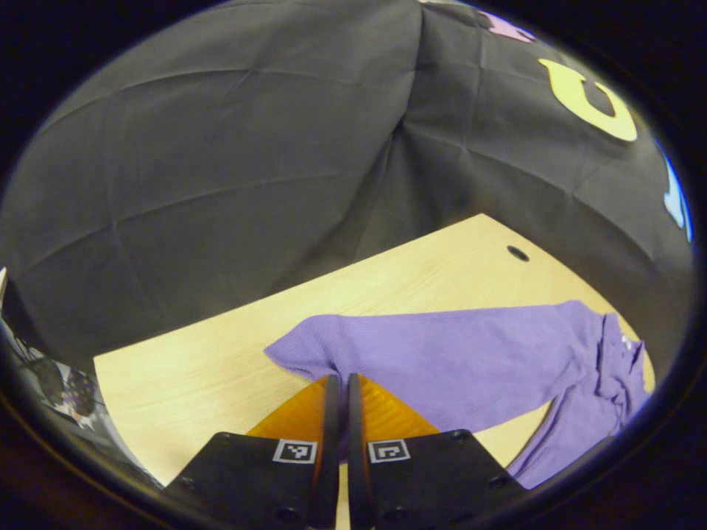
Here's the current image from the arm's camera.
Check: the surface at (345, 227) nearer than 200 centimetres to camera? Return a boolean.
true

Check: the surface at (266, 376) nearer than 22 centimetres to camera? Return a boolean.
true

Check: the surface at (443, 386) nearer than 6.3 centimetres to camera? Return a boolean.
false

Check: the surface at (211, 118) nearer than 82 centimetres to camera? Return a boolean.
true

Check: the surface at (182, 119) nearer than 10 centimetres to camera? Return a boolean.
false

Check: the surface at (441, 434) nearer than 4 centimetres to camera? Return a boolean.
false

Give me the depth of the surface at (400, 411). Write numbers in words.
nine centimetres

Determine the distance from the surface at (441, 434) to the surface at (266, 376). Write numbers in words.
fourteen centimetres

